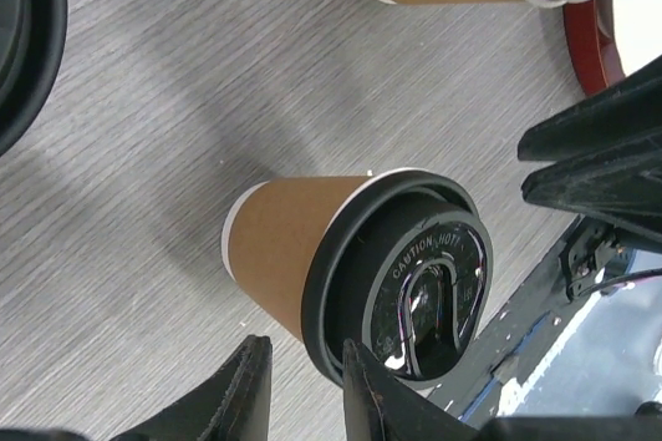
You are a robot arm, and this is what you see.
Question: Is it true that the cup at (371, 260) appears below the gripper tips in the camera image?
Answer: no

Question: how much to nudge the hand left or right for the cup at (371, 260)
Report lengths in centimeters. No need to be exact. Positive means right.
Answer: 2

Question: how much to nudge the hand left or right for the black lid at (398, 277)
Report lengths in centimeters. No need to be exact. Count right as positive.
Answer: 3

